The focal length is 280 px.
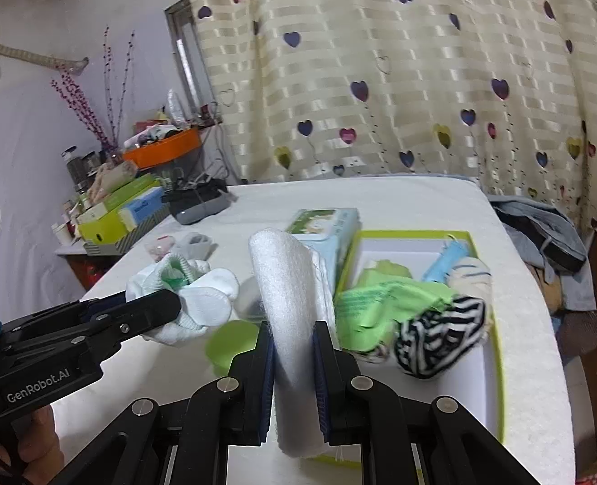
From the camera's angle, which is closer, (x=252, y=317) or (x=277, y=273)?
(x=277, y=273)

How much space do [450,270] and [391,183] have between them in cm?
37.0

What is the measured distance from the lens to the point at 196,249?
43.1 cm

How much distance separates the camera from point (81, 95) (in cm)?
82.4

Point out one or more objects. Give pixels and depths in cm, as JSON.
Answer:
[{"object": "green cloth", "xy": [382, 304], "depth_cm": 21.5}, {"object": "green-rimmed white tray", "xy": [496, 392], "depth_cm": 15.0}, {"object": "folded white towel", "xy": [287, 291], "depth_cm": 11.0}, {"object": "green cup", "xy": [230, 346], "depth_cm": 20.9}]

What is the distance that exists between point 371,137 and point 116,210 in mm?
752

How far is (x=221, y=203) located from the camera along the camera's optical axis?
63.8 cm

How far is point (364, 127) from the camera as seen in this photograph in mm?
745

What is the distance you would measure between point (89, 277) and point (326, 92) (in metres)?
1.213

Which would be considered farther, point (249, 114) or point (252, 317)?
point (249, 114)

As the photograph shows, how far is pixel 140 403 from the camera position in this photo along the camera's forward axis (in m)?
0.061

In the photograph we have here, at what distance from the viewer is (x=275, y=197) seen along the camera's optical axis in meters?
0.625

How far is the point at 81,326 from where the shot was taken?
9.6cm

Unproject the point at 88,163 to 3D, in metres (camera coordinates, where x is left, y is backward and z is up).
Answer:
(0.993, -1.017, 0.400)

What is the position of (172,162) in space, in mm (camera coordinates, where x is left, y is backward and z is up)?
(436, -878, 285)

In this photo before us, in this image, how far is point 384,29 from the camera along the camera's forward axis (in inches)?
20.99

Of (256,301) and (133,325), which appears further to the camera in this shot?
(256,301)

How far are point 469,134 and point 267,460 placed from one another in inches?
32.00
